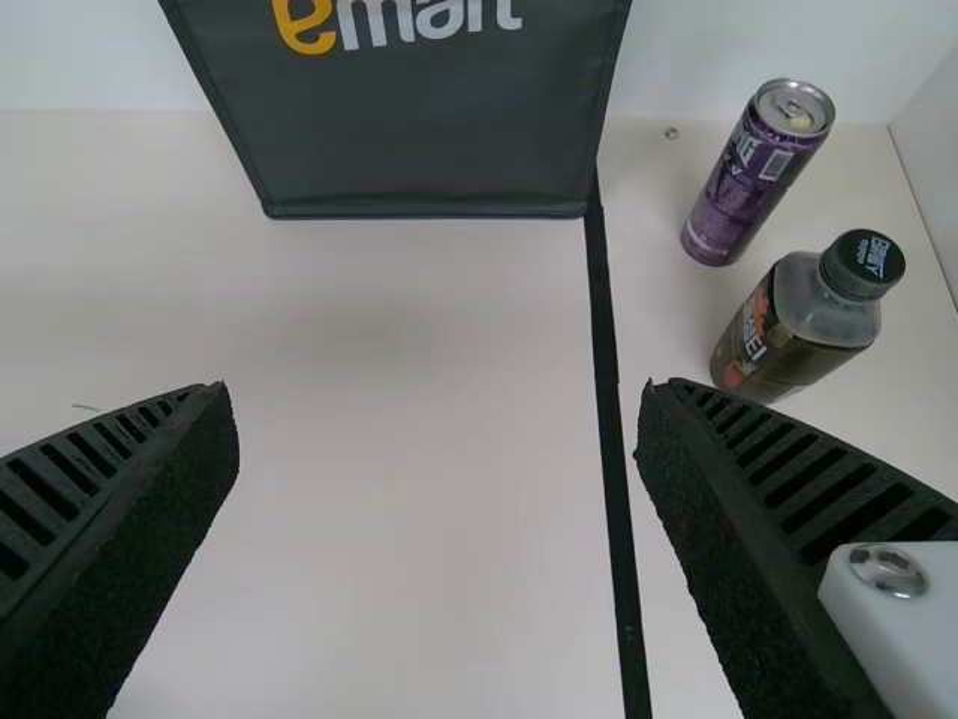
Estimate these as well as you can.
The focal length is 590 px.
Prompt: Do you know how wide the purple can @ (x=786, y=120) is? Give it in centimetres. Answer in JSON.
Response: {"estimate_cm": 5.4}

